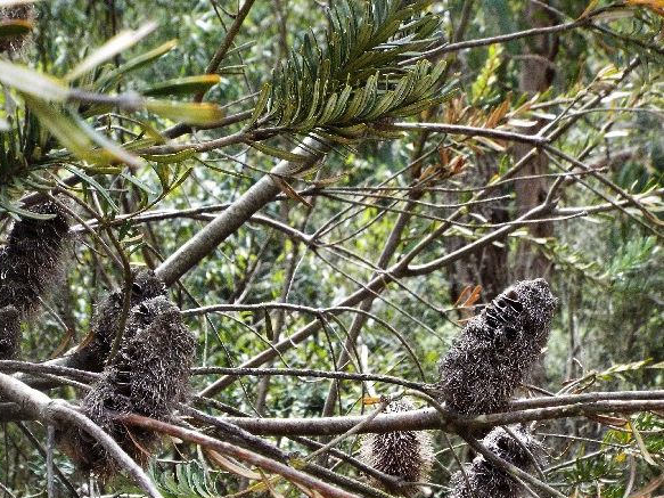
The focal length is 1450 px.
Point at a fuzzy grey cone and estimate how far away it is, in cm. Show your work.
Pixel: (137, 385)
Edge pixels: (91, 470), (178, 310)
Size in the image = sqrt((178 - 91)^2 + (470 - 310)^2) = 182 px
True size: about 9.3 cm
Distance from the camera = focal length * true size / size in the image = 1450 * 9.3 / 182 = 74.1 cm
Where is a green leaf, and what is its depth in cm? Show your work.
Pixel: (79, 136)
Edge pixels: (26, 101), (138, 165)
Size in the image = sqrt((138 - 26)^2 + (165 - 101)^2) = 129 px
True size: about 4.2 cm
Distance from the camera = focal length * true size / size in the image = 1450 * 4.2 / 129 = 47.2 cm
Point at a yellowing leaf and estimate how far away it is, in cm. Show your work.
Pixel: (112, 49)
Edge pixels: (66, 78), (155, 23)
Size in the image = sqrt((155 - 66)^2 + (78 - 23)^2) = 105 px
True size: about 3.2 cm
Distance from the camera = focal length * true size / size in the image = 1450 * 3.2 / 105 = 44.2 cm
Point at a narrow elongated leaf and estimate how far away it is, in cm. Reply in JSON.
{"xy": [14, 74], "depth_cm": 43.0}
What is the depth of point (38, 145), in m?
0.664
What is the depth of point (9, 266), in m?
0.881
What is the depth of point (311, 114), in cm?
77.2
